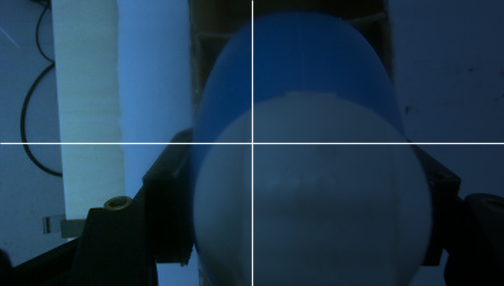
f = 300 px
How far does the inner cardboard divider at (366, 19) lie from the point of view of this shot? 5.6 inches, roughly.
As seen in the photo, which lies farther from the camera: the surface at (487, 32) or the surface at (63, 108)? the surface at (63, 108)
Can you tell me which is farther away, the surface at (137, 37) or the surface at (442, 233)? The surface at (137, 37), I'd say.
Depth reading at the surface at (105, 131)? That's 13.2 inches.
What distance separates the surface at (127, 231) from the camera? Maybe 2.5 inches.
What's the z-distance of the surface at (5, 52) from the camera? Around 39.3 inches.
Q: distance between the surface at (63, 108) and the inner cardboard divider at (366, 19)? I'd say 13.3 inches.
